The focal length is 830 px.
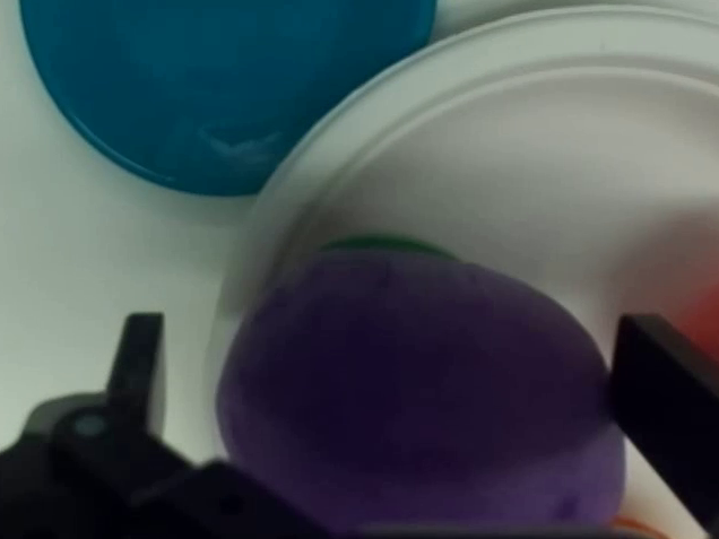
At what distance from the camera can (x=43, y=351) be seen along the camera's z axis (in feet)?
0.701

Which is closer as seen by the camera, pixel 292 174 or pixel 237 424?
pixel 237 424

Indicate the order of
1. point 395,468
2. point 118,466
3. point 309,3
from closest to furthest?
point 118,466 < point 395,468 < point 309,3

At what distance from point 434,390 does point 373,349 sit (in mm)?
14

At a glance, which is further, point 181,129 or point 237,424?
point 181,129

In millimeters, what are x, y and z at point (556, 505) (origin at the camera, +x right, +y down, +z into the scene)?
(36, 44, 164)

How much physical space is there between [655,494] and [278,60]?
0.147m

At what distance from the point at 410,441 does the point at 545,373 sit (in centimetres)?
2.9

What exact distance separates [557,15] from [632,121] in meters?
0.031

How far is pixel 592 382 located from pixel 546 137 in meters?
0.068

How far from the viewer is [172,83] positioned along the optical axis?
0.656 feet

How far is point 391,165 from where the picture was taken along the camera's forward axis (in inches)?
8.18

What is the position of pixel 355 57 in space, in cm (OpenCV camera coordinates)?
(-0.1, -5.1, 20.1)

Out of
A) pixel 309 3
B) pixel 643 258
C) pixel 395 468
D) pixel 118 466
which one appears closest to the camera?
pixel 118 466

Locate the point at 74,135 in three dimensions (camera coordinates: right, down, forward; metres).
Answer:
(-0.073, -0.035, 0.205)

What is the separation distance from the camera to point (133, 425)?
0.114m

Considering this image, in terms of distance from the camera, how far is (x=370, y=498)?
159 millimetres

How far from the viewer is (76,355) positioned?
0.215 meters

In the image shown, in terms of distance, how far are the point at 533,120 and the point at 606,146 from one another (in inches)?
0.75

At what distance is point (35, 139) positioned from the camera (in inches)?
8.03

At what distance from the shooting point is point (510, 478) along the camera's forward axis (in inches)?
6.32

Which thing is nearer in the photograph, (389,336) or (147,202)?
(389,336)

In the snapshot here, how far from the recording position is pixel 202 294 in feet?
0.704
